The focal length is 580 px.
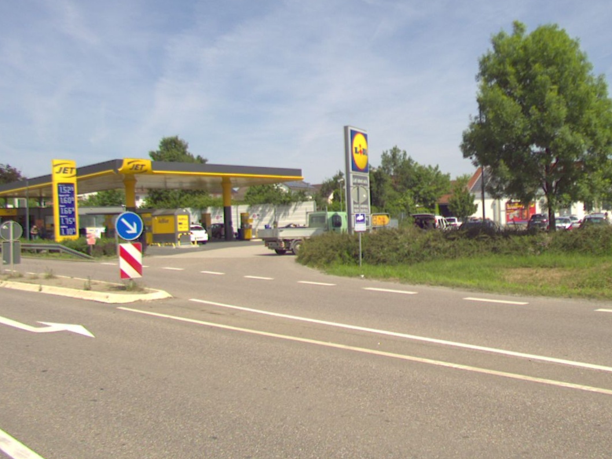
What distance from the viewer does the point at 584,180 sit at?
61.4 ft

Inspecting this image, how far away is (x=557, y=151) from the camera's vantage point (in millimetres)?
17034

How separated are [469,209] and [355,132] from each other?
1393 cm

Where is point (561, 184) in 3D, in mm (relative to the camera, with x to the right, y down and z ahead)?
(8722, -1491, 18748)

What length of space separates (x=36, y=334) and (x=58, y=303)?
159 inches

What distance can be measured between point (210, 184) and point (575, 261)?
3811 centimetres

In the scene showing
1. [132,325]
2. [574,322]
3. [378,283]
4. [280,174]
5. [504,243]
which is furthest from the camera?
[280,174]

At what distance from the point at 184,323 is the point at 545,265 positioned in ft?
35.7

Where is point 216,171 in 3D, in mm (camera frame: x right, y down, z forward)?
(-6671, -4340, 45831)

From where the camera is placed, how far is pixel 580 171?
18482mm

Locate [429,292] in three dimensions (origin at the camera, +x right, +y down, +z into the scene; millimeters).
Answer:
(2963, 1479, 13589)

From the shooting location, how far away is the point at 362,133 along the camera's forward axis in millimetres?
28155

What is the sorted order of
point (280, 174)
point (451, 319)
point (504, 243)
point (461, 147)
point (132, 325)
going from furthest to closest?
point (280, 174), point (461, 147), point (504, 243), point (132, 325), point (451, 319)

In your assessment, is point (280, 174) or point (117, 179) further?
point (280, 174)

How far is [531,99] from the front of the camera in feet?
57.3

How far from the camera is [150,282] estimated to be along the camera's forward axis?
18849mm

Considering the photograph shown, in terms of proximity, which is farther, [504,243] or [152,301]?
[504,243]

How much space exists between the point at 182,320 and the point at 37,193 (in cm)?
4803

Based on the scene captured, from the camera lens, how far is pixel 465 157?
20419 millimetres

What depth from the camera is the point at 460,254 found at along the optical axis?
62.1 feet

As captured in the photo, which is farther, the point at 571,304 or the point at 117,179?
the point at 117,179

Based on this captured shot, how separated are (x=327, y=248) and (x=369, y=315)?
41.4 ft

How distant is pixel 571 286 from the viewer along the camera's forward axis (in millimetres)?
13705
